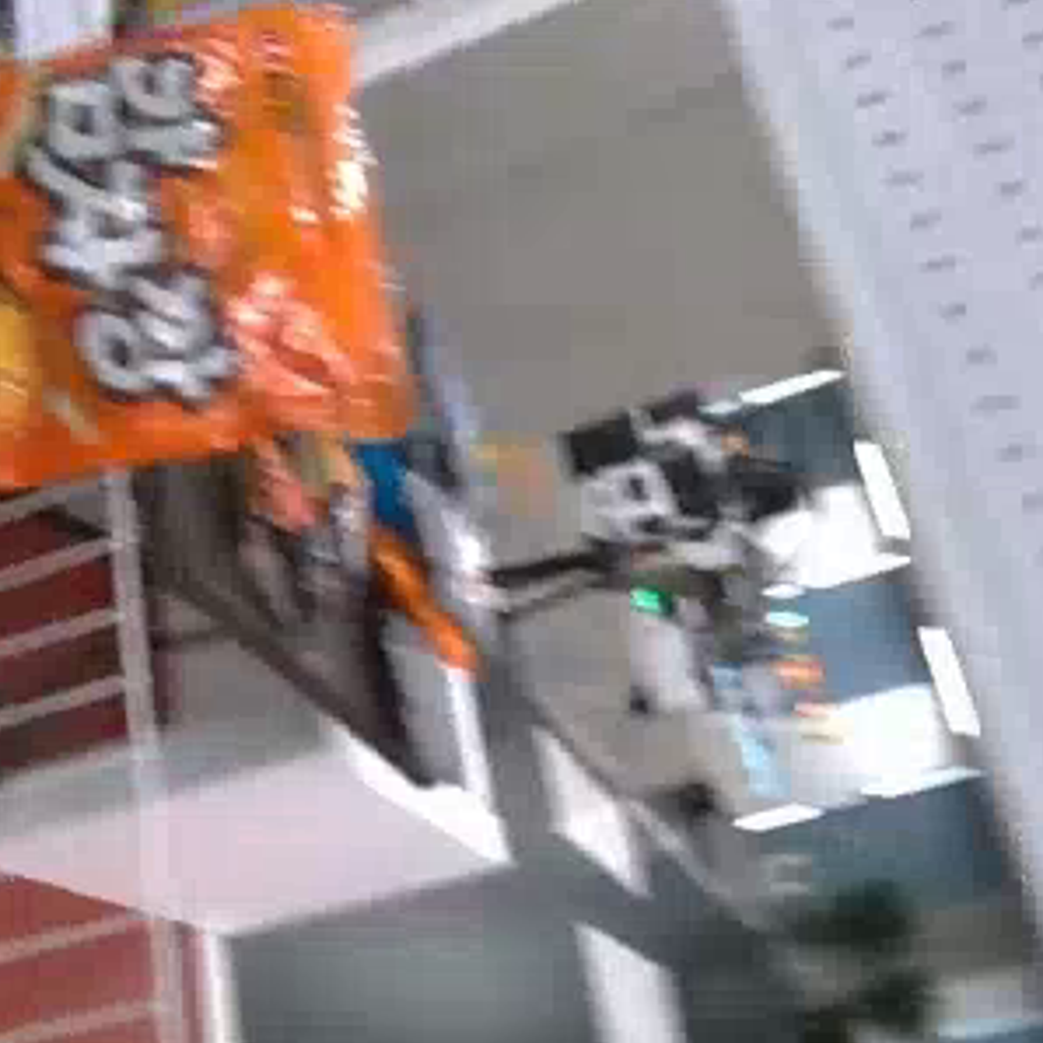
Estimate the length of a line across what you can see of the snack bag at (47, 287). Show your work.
True span ≈ 13.8 cm
Endpoints: (4, 63), (83, 472)
Span in pixels = sqrt((83 - 4)^2 + (472 - 63)^2) = 417 px
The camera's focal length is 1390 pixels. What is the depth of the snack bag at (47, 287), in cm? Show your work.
Distance from the camera = focal length * true span / span in pixels = 1390 * 13.8 / 417 = 46.0 cm
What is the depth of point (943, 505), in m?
0.380
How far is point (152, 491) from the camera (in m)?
1.245
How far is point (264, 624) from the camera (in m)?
1.311
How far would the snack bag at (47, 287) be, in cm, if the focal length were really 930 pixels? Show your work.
Distance from the camera = focal length * true span / span in pixels = 930 * 13.8 / 417 = 30.8 cm
